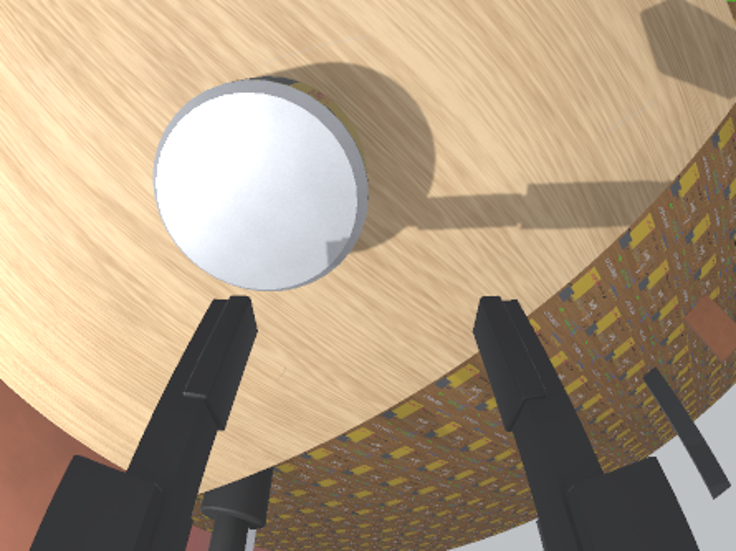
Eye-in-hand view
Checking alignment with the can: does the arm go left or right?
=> left
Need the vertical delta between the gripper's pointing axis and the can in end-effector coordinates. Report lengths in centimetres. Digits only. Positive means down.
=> -3.1
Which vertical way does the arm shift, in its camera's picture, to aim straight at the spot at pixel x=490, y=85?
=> up
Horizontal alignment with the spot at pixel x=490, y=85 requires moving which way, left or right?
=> right
